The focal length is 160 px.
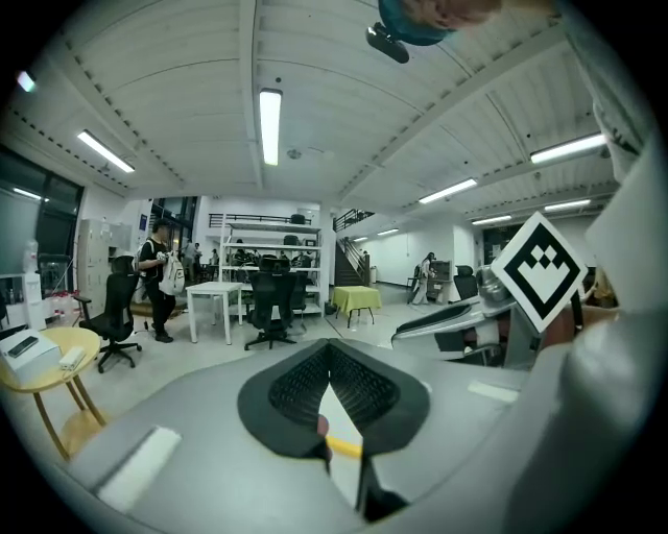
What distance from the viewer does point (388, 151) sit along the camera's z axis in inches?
77.89

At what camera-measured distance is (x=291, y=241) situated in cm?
310.1

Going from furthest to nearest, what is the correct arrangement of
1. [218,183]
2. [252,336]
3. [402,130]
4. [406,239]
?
[406,239]
[218,183]
[252,336]
[402,130]

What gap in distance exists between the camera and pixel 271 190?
3320mm

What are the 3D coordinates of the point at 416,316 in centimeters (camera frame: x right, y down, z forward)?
(194.4, 118.0, 312.7)

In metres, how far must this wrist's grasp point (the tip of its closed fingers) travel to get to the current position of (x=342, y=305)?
2.689

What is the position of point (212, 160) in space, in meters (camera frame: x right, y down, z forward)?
(-2.058, -1.830, 2.101)

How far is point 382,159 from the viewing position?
6.990ft

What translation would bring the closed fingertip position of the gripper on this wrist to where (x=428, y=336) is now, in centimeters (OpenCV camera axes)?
(8.6, 1.6, 1.7)

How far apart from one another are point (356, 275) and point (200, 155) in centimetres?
574.4

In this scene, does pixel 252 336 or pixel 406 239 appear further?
pixel 406 239

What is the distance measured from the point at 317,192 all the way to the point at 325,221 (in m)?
0.761

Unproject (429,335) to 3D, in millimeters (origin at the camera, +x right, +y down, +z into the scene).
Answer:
(94, 68, 126)

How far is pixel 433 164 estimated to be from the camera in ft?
7.237

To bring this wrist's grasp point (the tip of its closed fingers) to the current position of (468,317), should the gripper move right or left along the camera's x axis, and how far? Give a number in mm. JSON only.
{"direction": "right", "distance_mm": 113}

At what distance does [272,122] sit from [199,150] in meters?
1.662

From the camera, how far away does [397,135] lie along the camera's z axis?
5.648 ft

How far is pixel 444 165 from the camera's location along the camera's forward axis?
2153mm

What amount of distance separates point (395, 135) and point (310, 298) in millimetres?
3584

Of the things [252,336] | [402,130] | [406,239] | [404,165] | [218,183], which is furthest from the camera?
[406,239]

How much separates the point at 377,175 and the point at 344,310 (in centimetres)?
266.4

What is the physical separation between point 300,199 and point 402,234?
4.098 m

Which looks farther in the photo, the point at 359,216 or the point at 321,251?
the point at 359,216

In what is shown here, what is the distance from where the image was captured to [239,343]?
1833mm

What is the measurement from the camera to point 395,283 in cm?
606.2

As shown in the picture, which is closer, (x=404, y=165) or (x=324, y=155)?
(x=324, y=155)

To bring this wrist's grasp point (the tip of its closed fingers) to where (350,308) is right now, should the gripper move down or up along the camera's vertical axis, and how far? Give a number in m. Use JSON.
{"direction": "down", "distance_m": 0.696}
